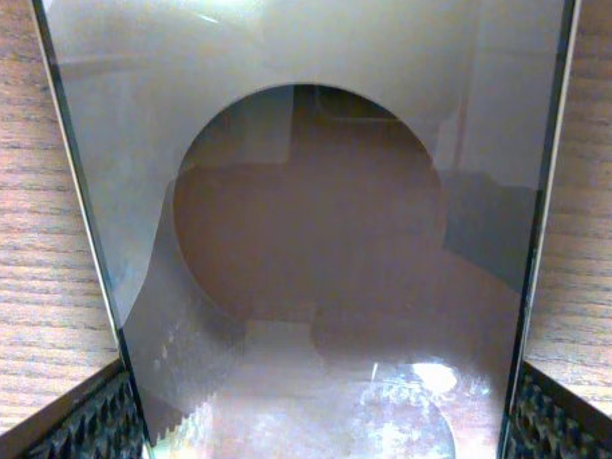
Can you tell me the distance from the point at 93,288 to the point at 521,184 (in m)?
0.09

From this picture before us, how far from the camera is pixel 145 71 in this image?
0.07 m

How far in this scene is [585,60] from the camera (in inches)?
2.74

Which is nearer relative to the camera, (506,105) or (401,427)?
(506,105)

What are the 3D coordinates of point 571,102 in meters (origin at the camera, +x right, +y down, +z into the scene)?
(0.046, -0.022, 0.072)

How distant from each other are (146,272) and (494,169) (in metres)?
0.07

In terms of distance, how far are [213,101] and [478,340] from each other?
0.219 feet

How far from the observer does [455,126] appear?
0.07 meters

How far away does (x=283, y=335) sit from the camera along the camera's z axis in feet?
0.29

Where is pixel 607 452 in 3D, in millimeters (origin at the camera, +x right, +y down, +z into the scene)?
(45, 33, 61)

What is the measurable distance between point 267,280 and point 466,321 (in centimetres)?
4.0

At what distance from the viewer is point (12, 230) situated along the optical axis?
0.09 m

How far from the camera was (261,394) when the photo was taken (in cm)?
9.2

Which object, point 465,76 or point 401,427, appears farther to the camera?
point 401,427

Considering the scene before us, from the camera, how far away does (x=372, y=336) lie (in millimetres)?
86

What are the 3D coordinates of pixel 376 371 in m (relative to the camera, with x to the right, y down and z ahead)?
(0.015, 0.029, 0.088)

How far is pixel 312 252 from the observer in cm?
8.1

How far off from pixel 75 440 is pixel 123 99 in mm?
58

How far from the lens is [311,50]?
69 mm
